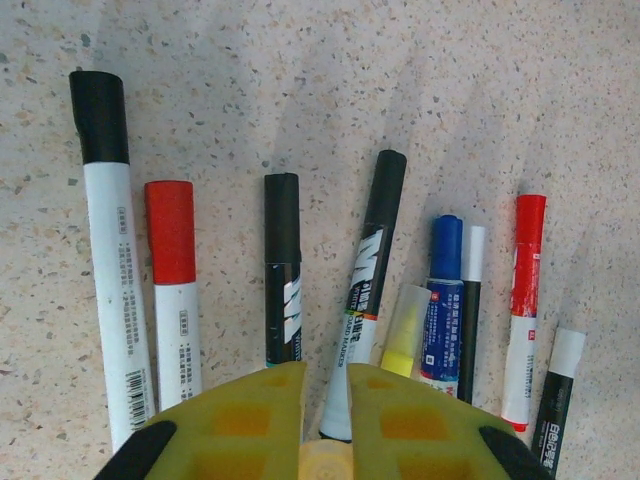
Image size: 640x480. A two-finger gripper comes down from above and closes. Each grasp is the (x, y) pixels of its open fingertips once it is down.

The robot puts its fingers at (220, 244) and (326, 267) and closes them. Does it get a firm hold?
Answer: Yes

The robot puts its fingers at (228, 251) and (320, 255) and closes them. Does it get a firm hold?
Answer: Yes

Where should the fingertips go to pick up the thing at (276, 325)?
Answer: [[236, 265], [314, 262]]

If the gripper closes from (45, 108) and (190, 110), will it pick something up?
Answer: No

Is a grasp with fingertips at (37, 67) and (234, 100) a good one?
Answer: No

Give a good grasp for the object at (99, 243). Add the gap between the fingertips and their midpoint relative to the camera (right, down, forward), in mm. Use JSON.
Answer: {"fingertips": [[56, 259], [222, 242]], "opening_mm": 58, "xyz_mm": [-66, 4, 147]}

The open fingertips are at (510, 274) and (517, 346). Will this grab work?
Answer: No

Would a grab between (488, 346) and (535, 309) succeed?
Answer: Yes

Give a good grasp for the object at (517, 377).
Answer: [[485, 326], [539, 315]]

